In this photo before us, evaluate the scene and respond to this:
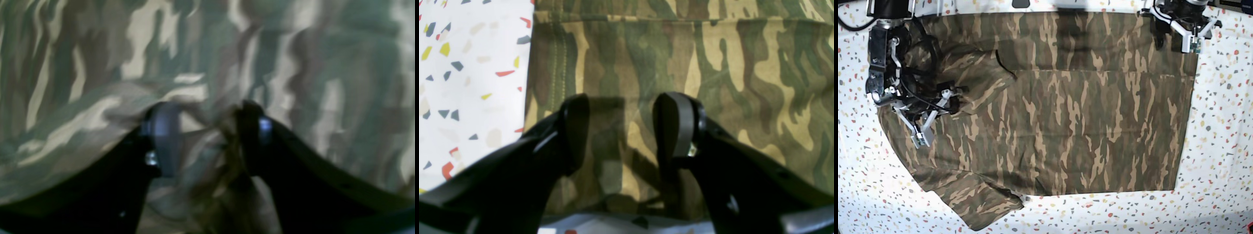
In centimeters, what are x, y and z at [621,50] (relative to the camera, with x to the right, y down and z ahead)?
(-0.6, -5.1, 13.1)

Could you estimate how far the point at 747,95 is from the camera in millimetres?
125

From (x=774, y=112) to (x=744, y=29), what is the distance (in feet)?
0.221

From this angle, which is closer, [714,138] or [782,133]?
[714,138]

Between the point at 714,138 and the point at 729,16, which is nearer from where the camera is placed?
the point at 714,138

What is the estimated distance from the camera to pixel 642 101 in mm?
124

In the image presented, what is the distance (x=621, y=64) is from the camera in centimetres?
12.9

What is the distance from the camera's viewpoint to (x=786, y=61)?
13.0cm

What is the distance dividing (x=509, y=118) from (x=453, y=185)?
0.088 meters

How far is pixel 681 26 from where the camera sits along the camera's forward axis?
5.35 inches

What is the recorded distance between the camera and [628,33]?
0.132 meters

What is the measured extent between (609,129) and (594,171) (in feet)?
0.094

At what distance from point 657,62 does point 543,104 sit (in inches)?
3.47

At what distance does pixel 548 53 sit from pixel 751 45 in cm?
15.6

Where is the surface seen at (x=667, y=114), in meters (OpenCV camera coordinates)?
(0.021, -0.002, 0.096)

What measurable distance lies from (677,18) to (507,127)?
151 mm

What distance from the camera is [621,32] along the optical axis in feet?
0.433

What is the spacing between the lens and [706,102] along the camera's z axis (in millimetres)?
125

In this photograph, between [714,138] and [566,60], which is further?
[566,60]

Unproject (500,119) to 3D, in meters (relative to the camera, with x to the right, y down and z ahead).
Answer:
(-0.093, 0.001, 0.126)

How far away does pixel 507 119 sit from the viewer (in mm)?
126
